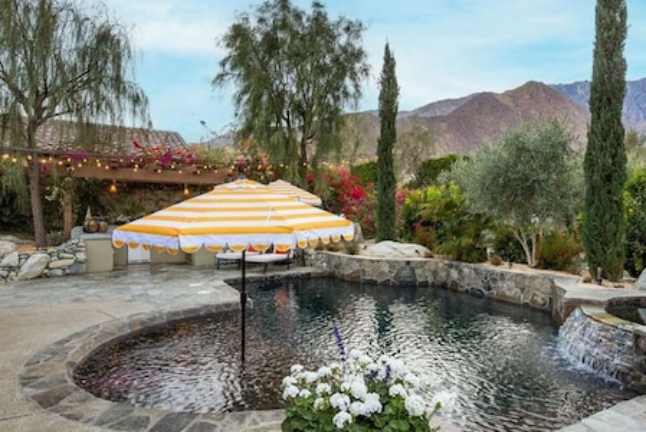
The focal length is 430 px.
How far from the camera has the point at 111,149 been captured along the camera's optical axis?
11.4 metres

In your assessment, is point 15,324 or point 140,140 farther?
point 140,140

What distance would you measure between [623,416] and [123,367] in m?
4.91

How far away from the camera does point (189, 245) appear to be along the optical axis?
3638 millimetres

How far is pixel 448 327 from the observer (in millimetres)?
6446

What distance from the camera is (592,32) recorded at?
8402mm

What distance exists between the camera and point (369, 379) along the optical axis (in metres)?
2.45

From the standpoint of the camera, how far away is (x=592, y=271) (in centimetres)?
778

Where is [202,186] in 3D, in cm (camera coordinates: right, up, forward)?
(-391, 97, 1465)

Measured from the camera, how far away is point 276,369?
4.83 meters

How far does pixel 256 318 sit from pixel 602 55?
26.9 feet

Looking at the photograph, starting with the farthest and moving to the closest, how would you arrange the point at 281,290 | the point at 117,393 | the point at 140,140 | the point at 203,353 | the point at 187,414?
the point at 140,140, the point at 281,290, the point at 203,353, the point at 117,393, the point at 187,414

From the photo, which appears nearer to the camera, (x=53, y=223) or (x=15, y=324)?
(x=15, y=324)

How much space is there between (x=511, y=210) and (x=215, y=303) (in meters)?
6.01

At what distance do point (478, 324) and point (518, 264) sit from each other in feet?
11.4

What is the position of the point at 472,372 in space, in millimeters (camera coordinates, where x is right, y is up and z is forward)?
(1653, -1713, 4638)

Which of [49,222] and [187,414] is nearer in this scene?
[187,414]

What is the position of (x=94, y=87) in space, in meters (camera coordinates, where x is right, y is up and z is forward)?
(-5.14, 2.93, 10.34)

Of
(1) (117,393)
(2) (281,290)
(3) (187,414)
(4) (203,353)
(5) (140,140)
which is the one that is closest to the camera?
(3) (187,414)

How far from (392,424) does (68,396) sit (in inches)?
116

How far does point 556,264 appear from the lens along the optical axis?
886 cm

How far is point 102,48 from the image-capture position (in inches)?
405

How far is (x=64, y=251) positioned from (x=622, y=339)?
11.0 metres
